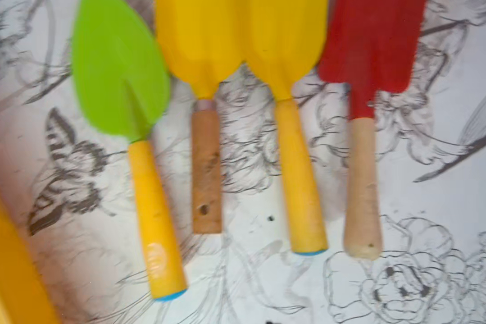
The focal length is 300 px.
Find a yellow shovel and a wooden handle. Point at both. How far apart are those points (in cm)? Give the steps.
Yellow shovel: pixel (197, 6), depth ≈ 22.5 cm
Wooden handle: pixel (362, 231), depth ≈ 18.7 cm
Offset in the image plane ≈ 18.0 cm
Depth offset = 22.5 - 18.7 = 3.8 cm
Total distance = √(offset in the image plane² + depth offset²) = √(18.0² + 3.8²) = 18.4 cm
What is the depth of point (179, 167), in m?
0.232
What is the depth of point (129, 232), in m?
0.231
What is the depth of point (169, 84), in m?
0.234
